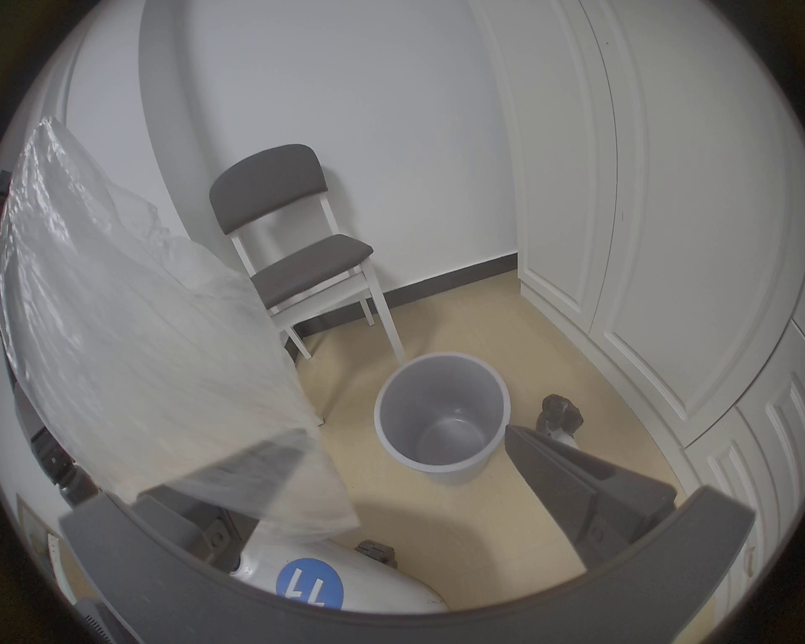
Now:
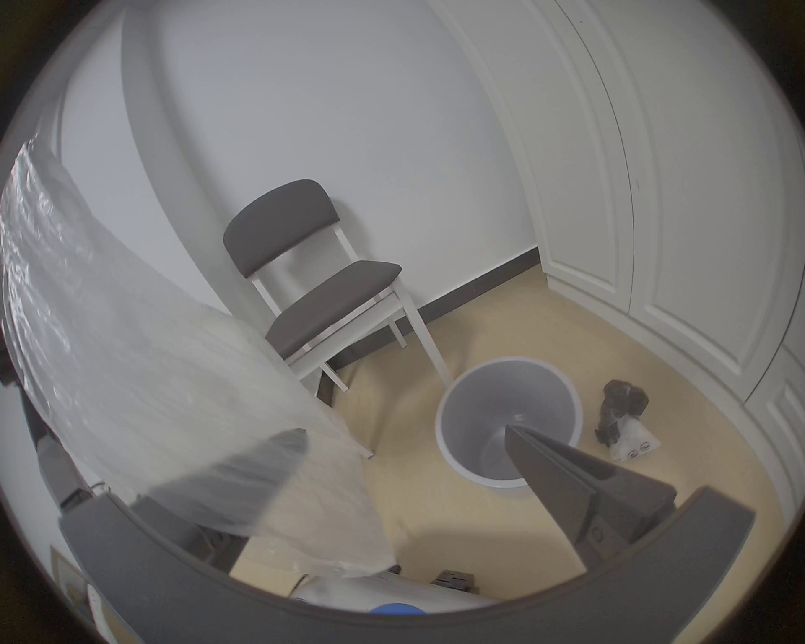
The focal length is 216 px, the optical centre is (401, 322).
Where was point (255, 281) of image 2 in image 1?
[235, 238]
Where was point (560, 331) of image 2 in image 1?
[520, 337]
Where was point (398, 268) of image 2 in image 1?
[369, 249]
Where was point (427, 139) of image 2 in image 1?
[431, 126]
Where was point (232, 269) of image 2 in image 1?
[214, 224]
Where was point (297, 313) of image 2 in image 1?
[271, 276]
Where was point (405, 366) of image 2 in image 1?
[368, 343]
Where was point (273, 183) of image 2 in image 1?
[269, 143]
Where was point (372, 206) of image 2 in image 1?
[363, 182]
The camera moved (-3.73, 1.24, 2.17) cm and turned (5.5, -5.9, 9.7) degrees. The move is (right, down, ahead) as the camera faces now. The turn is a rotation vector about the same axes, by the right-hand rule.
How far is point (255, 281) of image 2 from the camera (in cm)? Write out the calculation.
Same point in image 1: (235, 238)
Lens distortion: too large to triangulate
Estimated depth: about 65.0 cm
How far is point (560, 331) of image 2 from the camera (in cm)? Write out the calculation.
Same point in image 1: (520, 337)
Lens distortion: too large to triangulate
Estimated depth: about 62.2 cm
